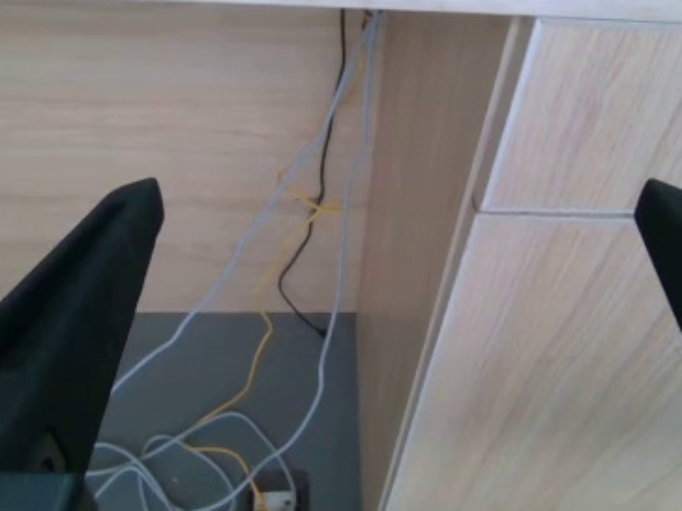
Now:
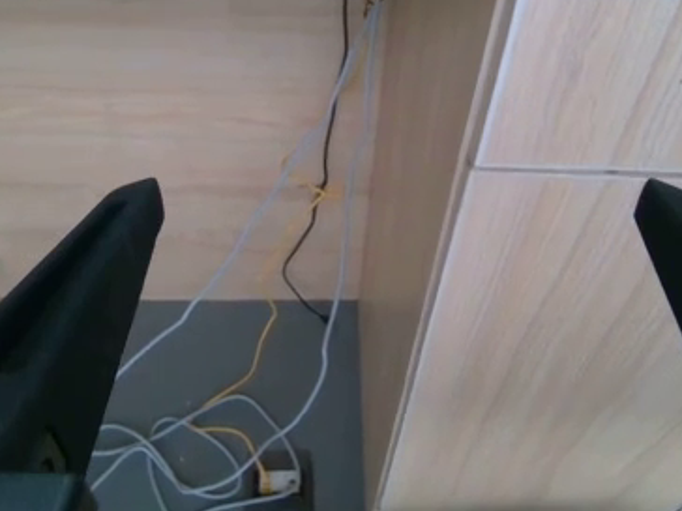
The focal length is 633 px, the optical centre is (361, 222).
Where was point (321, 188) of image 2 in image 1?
[317, 202]
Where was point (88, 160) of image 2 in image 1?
[78, 172]
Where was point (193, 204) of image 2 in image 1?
[188, 217]
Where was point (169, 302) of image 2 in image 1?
[165, 314]
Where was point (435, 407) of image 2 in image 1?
[436, 443]
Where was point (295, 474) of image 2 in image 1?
[290, 495]
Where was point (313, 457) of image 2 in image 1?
[310, 478]
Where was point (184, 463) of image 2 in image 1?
[177, 484]
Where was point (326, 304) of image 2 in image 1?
[324, 318]
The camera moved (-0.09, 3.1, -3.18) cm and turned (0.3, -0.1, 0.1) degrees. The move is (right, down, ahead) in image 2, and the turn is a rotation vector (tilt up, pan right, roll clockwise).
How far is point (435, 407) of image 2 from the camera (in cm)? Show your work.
In image 1: (436, 443)
Lens distortion: small
Corrected for the turn = (436, 443) rotated by (-0.3, 0.1, -0.1) degrees = (438, 447)
Shift in y = 447 - 407 = 40 px
Pixels from centre = 447 - 222 = 225 px
Depth = (focal length × move down - pixels from centre × move ahead) / shift = (633 × 3.1 - 225 × (-3.18)) / 40 = (1962.3 - (-715.5)) / 40 = 2677.8 / 40 = 66.9 cm
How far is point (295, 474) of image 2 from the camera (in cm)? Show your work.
In image 1: (290, 495)
Lens distortion: small
Corrected for the turn = (290, 495) rotated by (-0.3, 0.1, -0.1) degrees = (291, 499)
Shift in y = 499 - 474 = 25 px
Pixels from centre = 499 - 222 = 277 px
Depth = (focal length × move down - pixels from centre × move ahead) / shift = (633 × 3.1 - 277 × (-3.18)) / 25 = (1962.3 - (-880.86)) / 25 = 2843.16 / 25 = 113.7 cm
